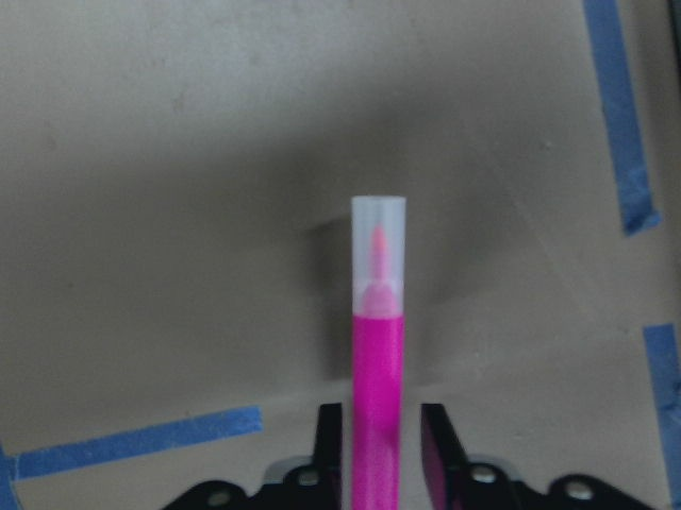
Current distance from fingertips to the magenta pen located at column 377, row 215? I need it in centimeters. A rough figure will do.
7 cm, roughly.

